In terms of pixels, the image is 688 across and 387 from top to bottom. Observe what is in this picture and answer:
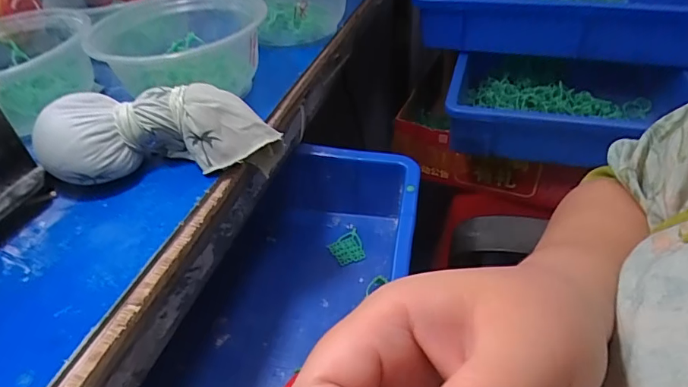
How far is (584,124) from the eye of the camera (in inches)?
19.84

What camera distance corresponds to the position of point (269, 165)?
1.079 feet

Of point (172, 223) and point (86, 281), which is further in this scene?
point (172, 223)

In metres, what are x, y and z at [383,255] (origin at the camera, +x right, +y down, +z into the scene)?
(0.037, 0.058, 0.425)

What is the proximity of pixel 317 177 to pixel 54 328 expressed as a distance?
0.26 meters

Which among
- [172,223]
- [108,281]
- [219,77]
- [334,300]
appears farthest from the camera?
[334,300]

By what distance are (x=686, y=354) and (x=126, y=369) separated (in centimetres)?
23.9

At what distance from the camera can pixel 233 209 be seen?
0.32 meters

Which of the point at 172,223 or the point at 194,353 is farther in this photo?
the point at 194,353

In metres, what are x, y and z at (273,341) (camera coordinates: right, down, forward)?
(-0.056, 0.119, 0.365)

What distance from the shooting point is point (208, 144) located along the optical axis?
0.29 m

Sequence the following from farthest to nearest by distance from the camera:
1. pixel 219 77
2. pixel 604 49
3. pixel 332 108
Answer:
pixel 332 108
pixel 604 49
pixel 219 77

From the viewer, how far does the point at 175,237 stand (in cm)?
26.1

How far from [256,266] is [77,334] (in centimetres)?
21.3

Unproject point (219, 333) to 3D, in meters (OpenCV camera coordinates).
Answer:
(-0.101, 0.113, 0.367)

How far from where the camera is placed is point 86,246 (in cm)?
25.7

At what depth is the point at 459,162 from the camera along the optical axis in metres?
0.66

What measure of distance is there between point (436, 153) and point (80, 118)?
0.49 meters

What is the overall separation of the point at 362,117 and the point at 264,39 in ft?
1.96

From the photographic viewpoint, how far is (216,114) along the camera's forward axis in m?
0.29

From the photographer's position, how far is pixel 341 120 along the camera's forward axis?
1056 millimetres

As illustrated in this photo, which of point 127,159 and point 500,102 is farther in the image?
point 500,102

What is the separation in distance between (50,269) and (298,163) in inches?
9.00
